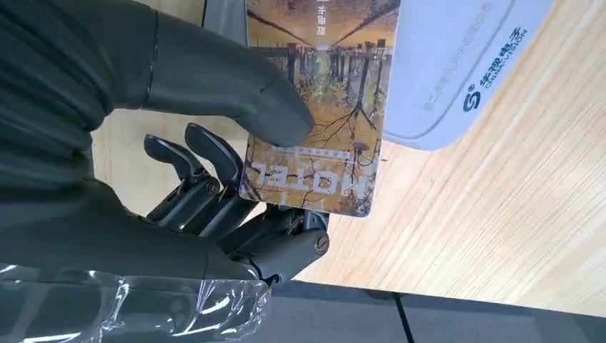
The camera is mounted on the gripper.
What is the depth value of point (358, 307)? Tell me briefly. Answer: Somewhere near 1.60 meters.
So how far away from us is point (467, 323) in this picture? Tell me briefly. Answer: 1.66 meters.
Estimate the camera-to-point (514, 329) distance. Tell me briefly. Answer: Approximately 1.69 meters.
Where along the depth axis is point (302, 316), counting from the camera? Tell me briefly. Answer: 1.64 meters or so.
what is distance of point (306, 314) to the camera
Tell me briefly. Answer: Roughly 1.63 meters.
